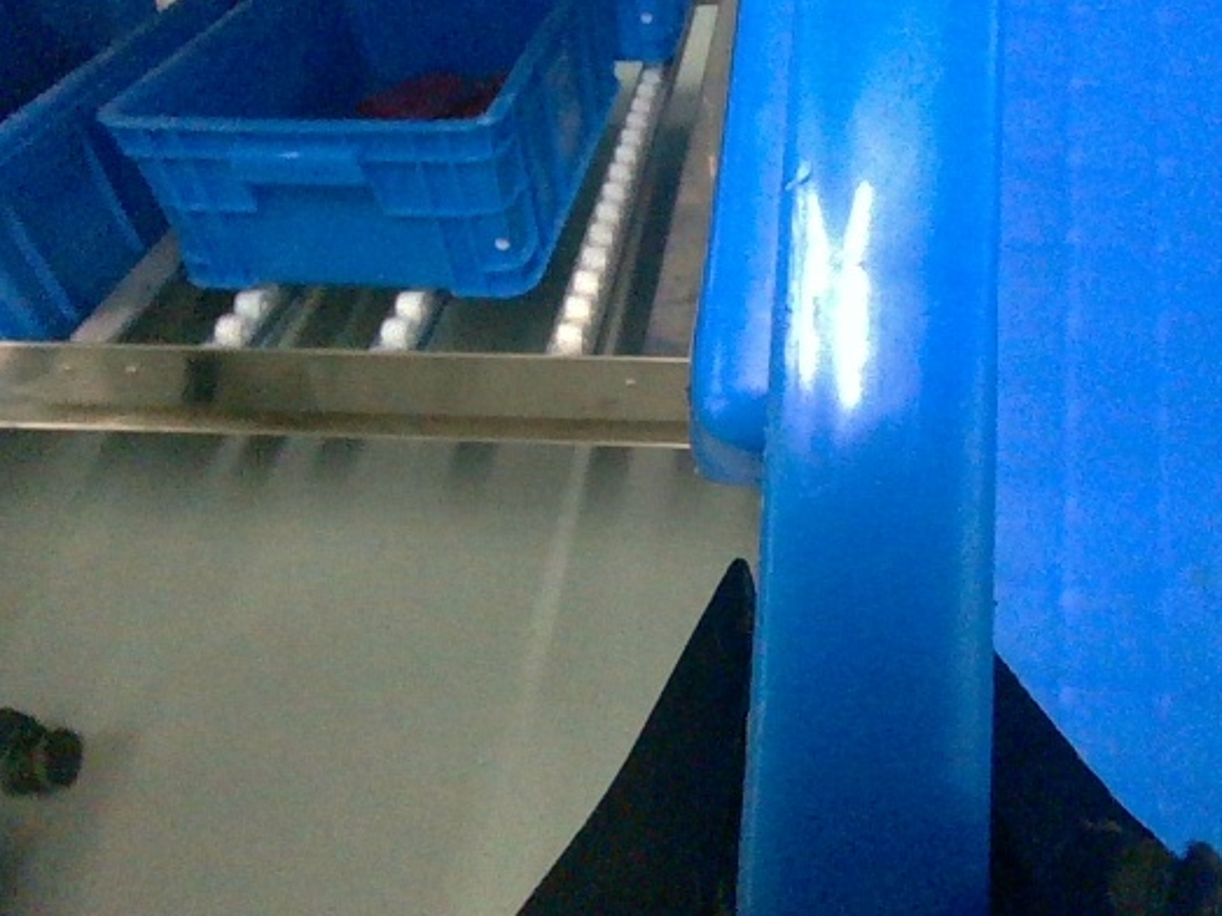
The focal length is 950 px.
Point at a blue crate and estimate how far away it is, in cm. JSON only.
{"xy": [276, 185], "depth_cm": 73.4}
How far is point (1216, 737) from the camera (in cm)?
20.3
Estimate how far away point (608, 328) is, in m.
0.829
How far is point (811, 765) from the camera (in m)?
0.062
